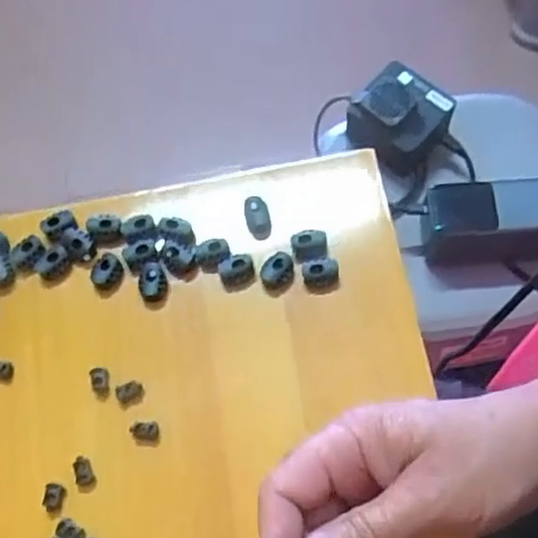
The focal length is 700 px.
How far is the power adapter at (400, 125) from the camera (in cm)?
65.5
